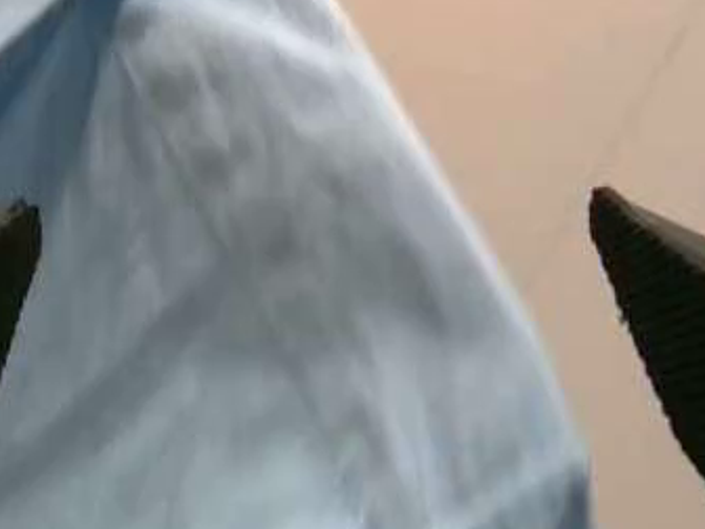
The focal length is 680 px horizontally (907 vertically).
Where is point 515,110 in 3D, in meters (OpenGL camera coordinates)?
(0.164, 0.120, -0.725)

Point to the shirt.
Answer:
(221,349)

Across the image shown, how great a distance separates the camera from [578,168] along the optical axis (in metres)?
0.679

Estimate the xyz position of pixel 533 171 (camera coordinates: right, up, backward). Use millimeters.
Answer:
(177, 70, -701)

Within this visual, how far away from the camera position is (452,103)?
765 mm

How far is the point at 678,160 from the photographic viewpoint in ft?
2.085

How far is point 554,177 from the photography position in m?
0.688

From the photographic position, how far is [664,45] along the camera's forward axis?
66.2cm

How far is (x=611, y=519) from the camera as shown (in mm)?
611

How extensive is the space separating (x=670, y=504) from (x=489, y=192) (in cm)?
26.5

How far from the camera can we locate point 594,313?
2.123 feet

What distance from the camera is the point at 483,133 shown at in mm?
738

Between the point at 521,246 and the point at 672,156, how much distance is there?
0.464 ft
